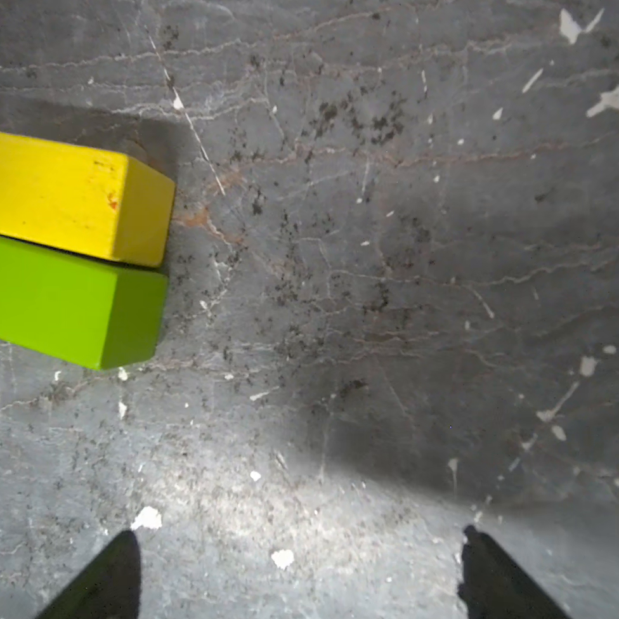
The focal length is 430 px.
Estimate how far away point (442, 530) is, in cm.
13.5
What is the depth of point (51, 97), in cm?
16.2
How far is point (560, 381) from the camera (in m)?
0.128
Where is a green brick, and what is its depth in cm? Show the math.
Pixel: (66, 305)
Opposite edges: (42, 352), (65, 252)
Apparent size = √((65 − 42)² + (352 − 252)²) = 103 px
Physical size ≈ 2.9 cm
Depth = focal length × physical size ÷ apparent size = 430 × 2.9 ÷ 103 = 12.1 cm
